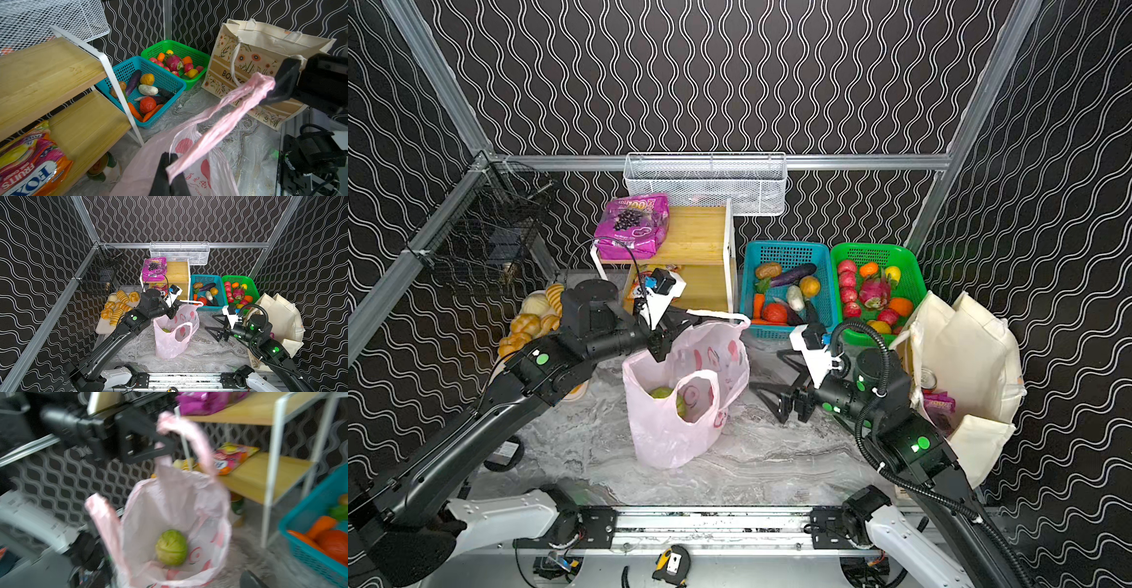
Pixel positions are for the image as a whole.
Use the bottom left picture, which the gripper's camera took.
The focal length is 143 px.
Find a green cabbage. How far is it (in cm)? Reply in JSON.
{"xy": [171, 550], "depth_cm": 37.9}
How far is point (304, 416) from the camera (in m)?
0.465
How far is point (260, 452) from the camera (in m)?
0.470
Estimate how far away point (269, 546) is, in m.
0.411
